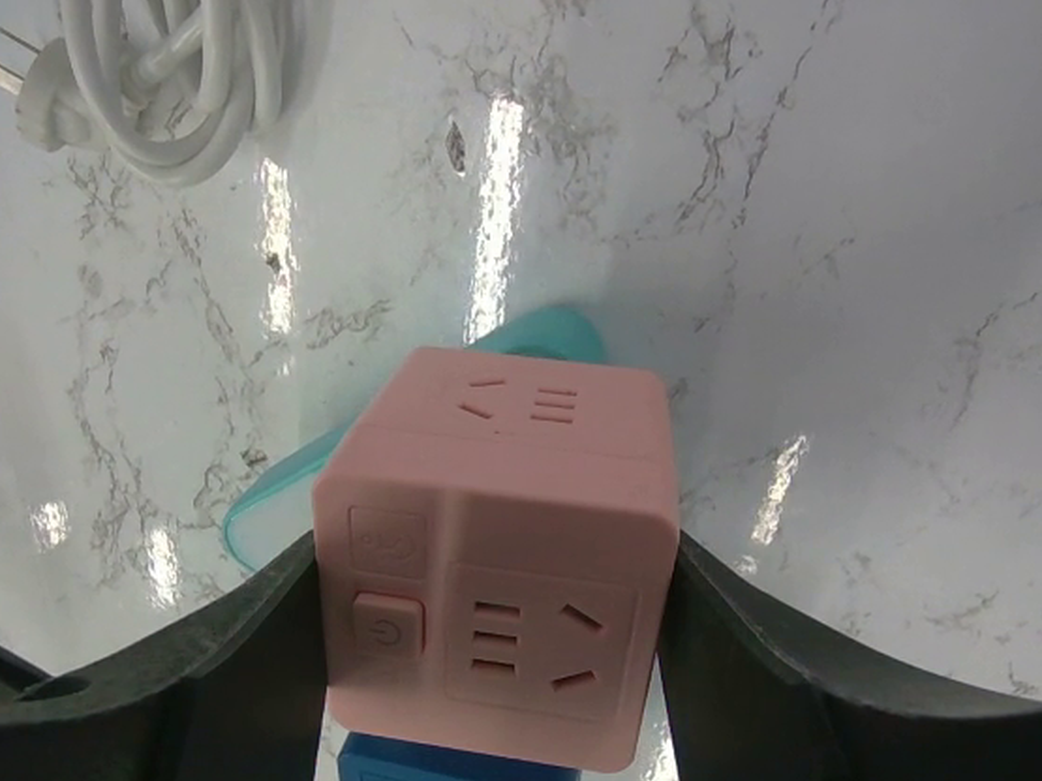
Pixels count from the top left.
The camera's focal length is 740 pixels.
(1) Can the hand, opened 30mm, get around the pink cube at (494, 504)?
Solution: No
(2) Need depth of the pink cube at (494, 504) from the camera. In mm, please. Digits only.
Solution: 113
